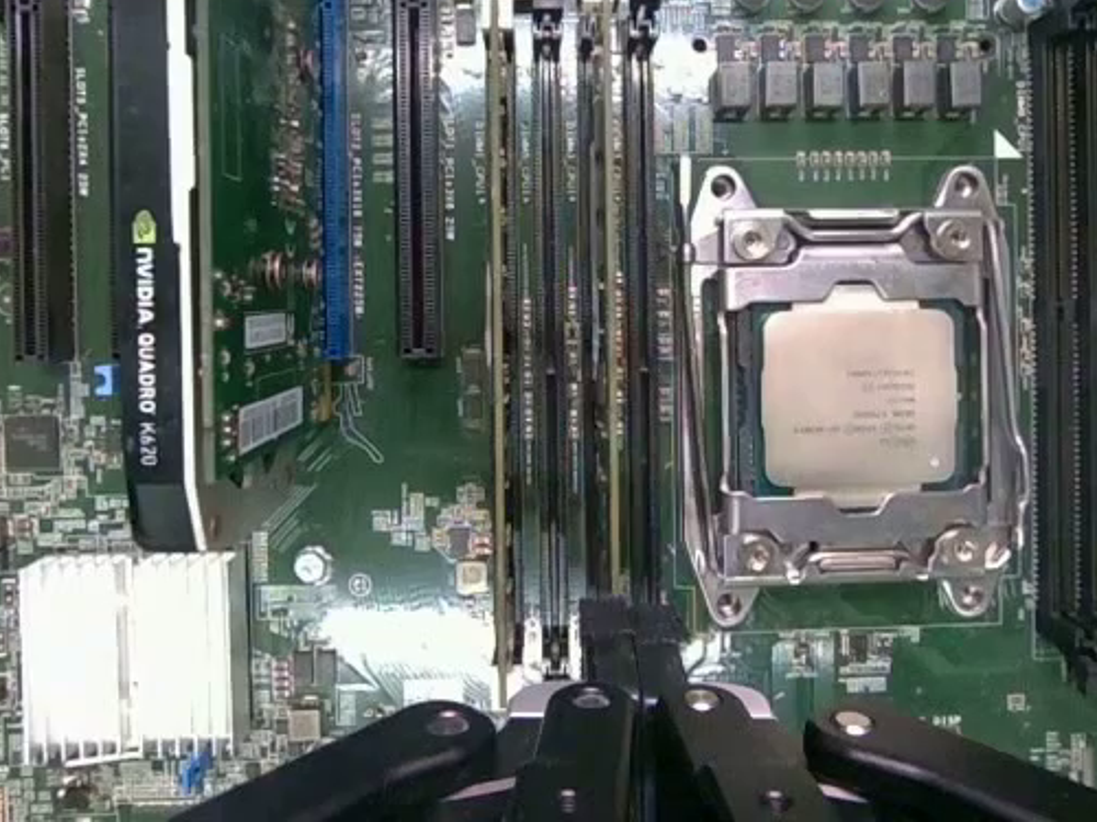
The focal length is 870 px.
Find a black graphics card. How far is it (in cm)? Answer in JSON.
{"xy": [161, 207], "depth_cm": 12.3}
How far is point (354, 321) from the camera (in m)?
0.193
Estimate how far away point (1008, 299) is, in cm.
19.8
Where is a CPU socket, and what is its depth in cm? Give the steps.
Position in the image: (854, 393)
Endpoints: (678, 394), (1017, 379)
Apparent size = sqrt((1017 - 678)^2 + (394 - 379)^2) = 339 px
Actual size ≈ 7.6 cm
Depth = focal length * actual size / apparent size = 870 * 7.6 / 339 = 19.5 cm
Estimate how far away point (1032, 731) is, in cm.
19.9
